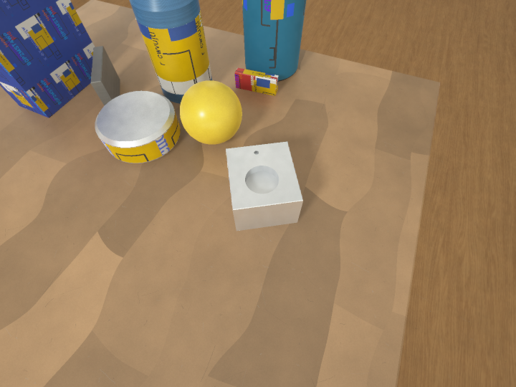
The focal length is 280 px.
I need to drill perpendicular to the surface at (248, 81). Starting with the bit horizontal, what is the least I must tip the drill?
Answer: Roughly 0 degrees.
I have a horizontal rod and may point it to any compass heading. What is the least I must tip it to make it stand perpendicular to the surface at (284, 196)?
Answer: Roughly 90 degrees.
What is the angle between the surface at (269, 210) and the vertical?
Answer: Roughly 0 degrees.
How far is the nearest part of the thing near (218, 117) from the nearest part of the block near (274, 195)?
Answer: Roughly 0.03m.
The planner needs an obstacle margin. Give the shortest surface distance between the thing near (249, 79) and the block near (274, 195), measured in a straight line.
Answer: Roughly 0.12m.
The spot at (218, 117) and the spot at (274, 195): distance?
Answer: Roughly 0.10m.
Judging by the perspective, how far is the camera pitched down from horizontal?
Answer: Roughly 59 degrees.
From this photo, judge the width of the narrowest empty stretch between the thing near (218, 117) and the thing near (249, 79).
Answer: Roughly 0.05m.
